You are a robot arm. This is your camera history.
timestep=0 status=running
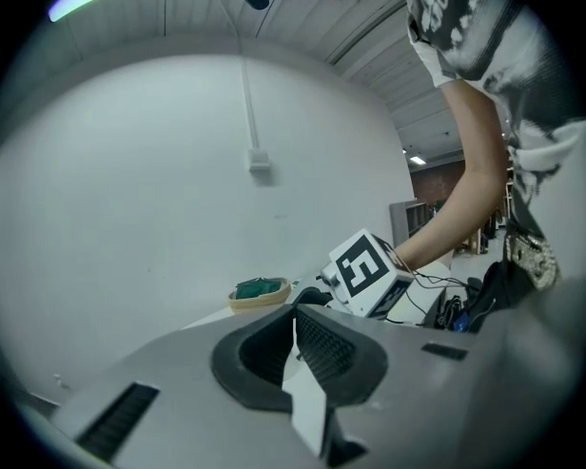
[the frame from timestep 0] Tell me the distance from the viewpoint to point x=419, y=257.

193 millimetres

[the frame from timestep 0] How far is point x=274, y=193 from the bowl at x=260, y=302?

478 millimetres

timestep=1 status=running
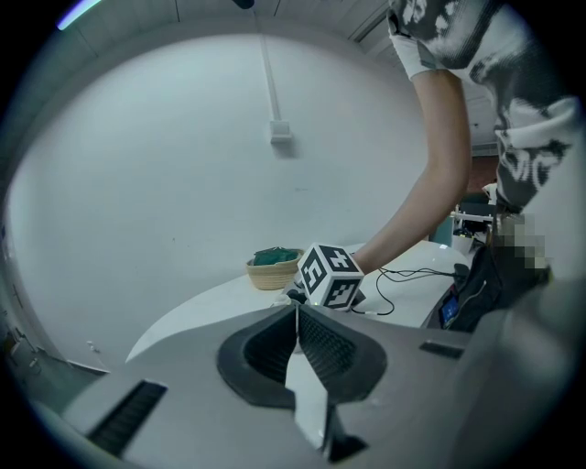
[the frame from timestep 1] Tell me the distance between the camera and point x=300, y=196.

647 millimetres

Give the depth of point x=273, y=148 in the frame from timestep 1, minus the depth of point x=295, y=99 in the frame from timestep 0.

-155 millimetres

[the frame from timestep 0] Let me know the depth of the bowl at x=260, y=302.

421 millimetres

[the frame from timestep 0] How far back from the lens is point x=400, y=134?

2464 millimetres

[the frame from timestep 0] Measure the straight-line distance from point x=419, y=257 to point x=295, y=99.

1078 millimetres

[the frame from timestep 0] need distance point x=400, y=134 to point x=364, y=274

4143 millimetres

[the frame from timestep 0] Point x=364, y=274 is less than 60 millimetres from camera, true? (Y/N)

N

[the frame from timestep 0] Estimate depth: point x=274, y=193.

664 millimetres

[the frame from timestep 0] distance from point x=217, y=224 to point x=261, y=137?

476 millimetres

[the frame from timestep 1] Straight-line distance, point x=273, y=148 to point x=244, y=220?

354 millimetres

